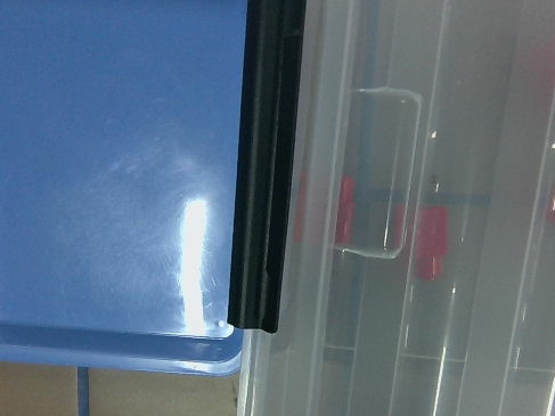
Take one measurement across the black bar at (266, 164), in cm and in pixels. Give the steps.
Physical size ≈ 2.7 cm
Edges: (238, 162), (292, 166)
Size in the image = √((292 − 238)² + (166 − 162)²) = 54 px
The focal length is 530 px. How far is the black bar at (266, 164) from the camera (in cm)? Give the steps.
Depth = focal length × physical size ÷ size in the image = 530 × 2.7 ÷ 54 = 26.5 cm
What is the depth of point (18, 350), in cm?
44.1
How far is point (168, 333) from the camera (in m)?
0.464
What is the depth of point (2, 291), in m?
0.457
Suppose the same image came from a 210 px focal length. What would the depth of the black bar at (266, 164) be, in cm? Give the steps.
Depth = focal length × physical size ÷ size in the image = 210 × 2.7 ÷ 54 = 10.5 cm
